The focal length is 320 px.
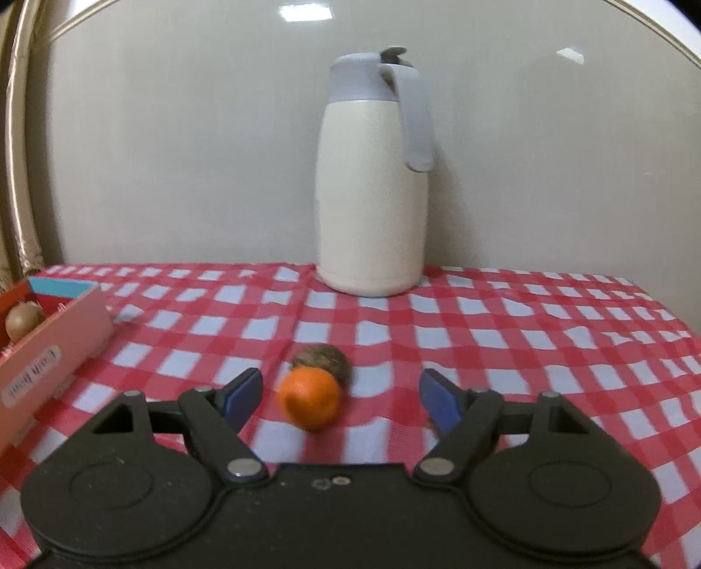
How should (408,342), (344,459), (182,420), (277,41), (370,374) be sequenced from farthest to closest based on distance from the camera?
(277,41), (408,342), (370,374), (344,459), (182,420)

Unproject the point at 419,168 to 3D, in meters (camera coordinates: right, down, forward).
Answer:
(0.064, -0.108, 0.255)

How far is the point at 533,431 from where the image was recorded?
65 millimetres

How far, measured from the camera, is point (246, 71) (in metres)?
0.375

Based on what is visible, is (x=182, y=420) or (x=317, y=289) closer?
(x=182, y=420)

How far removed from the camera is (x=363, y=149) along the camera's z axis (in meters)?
0.293

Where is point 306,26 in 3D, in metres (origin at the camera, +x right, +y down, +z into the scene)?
(-0.051, -0.380, 0.341)

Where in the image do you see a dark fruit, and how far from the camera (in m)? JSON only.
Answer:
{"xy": [324, 357], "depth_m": 0.225}

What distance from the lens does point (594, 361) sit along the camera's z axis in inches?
9.32

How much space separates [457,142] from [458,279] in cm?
19.1

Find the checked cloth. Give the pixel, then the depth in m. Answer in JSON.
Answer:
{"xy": [504, 333], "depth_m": 0.289}

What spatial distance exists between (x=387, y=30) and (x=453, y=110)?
0.149 m

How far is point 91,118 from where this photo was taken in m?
0.402

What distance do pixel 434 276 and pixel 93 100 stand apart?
66.9 cm

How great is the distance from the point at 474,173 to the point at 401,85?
0.223 metres

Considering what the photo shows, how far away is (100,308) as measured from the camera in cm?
25.4

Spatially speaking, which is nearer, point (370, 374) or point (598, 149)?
point (370, 374)

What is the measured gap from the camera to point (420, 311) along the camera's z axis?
32.9cm

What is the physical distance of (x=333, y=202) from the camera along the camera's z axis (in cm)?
32.9
